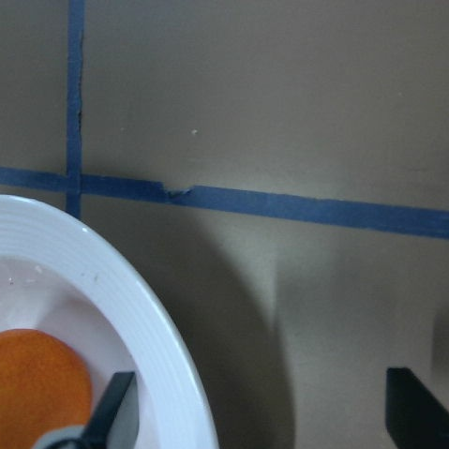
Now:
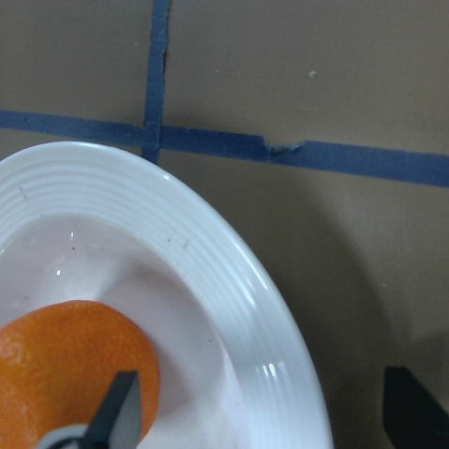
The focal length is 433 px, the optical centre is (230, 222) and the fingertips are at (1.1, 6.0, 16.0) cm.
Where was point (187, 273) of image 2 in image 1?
[99, 302]
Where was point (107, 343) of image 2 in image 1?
[38, 364]
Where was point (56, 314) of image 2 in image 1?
out of view
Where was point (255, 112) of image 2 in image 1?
[154, 162]
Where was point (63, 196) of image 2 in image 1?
out of view
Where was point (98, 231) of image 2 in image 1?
[30, 268]
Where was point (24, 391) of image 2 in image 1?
out of view
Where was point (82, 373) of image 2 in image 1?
[14, 391]
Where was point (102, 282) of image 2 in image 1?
[39, 312]
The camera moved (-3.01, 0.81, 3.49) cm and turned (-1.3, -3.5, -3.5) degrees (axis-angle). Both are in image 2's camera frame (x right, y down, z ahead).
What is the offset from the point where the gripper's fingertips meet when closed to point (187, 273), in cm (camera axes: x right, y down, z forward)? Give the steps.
Match in image 1: (99, 302)
Lens distortion: small
Without the rotation = (99, 302) rotated by (1.3, 3.5, 3.5) degrees = (124, 283)
Disparity in x = 124 - 187 = -63 px
Pixels from centre = 124 - 230 = -106 px
Depth = (focal length · move right - pixels from centre · move ahead) / disparity = (433 · (-3.01) - (-106) · 3.49) / (-63) = (-1303.33 - (-369.94)) / (-63) = -933.39 / (-63) = 14.8 cm
Right of the camera = (x - centre x) · depth / focal length = (187 - 230) · 14.8 / 433 = -1.5 cm
Down from the camera = (y - centre y) · depth / focal length = (273 - 222) · 14.8 / 433 = 1.7 cm
Offset = (right, down, depth) - fingertips = (-1.5, 1.7, 14.8) - (1.1, 6.0, 16.0) = (-2.6, -4.3, -1.2) cm
If I closed now, would that point be between the fingertips? no
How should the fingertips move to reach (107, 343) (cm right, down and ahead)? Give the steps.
Match in image 1: (38, 364)
Lens distortion: small
Without the rotation = (38, 364) rotated by (1.3, 3.5, 3.5) degrees = (62, 339)
Disparity in x = 62 - 107 = -45 px
Pixels from centre = 62 - 230 = -168 px
Depth = (focal length · move right - pixels from centre · move ahead) / disparity = (433 · (-3.01) - (-168) · 3.49) / (-45) = (-1303.33 - (-586.32)) / (-45) = -717.01 / (-45) = 15.9 cm
Right of the camera = (x - centre x) · depth / focal length = (107 - 230) · 15.9 / 433 = -4.5 cm
Down from the camera = (y - centre y) · depth / focal length = (343 - 222) · 15.9 / 433 = 4.4 cm
Offset = (right, down, depth) - fingertips = (-4.5, 4.4, 15.9) - (1.1, 6.0, 16.0) = (-5.6, -1.6, -0.1) cm
If I closed now, would that point be between the fingertips? no
